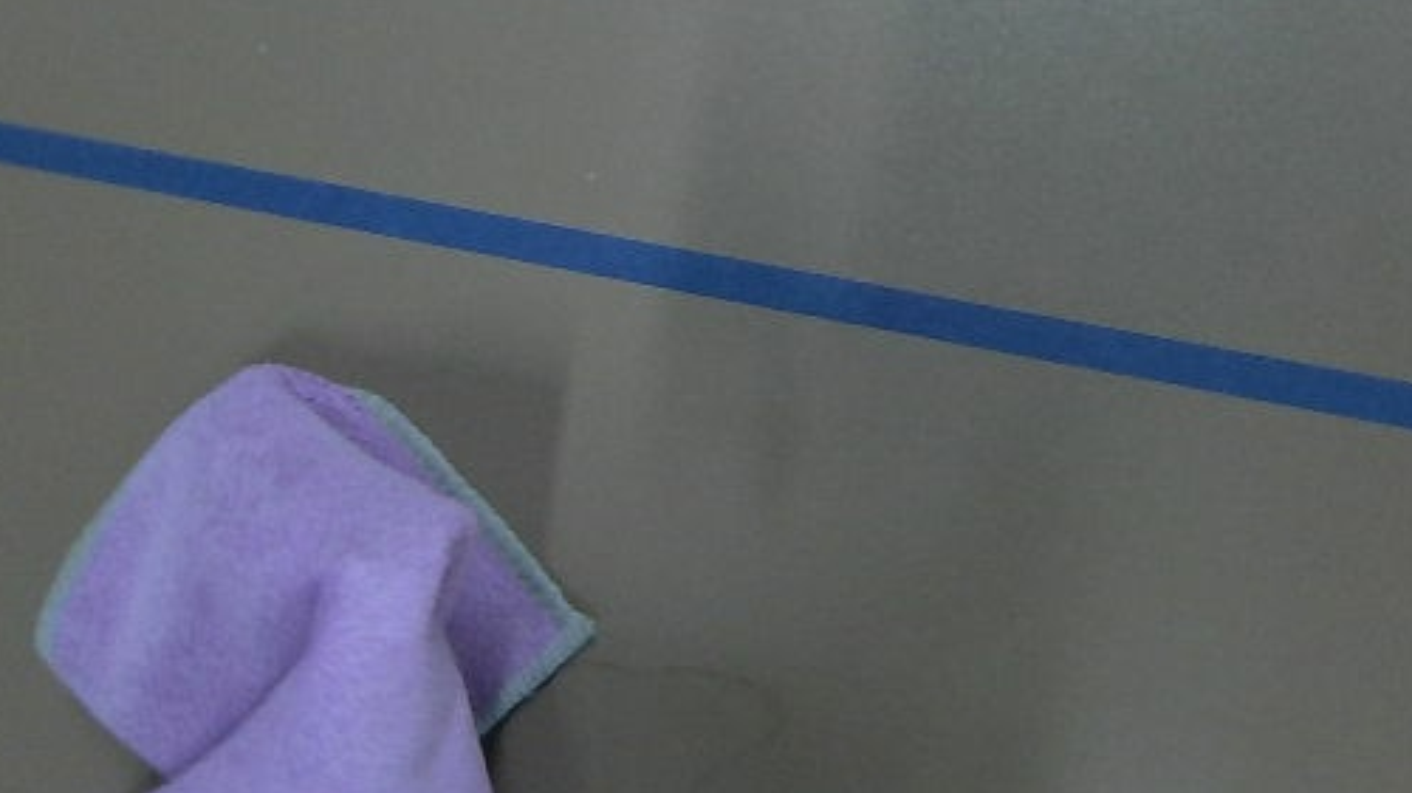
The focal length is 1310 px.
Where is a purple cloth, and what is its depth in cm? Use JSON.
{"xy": [295, 610], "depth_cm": 23.4}
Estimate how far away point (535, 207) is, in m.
0.310
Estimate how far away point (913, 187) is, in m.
0.301
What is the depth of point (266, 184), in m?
0.318
